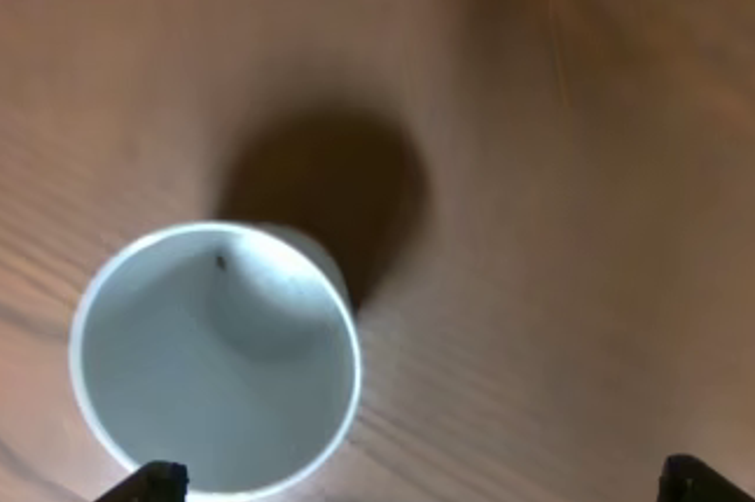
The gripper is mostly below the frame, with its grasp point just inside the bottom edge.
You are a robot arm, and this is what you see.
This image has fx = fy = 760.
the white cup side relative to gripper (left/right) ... Left
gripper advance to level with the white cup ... 165 mm
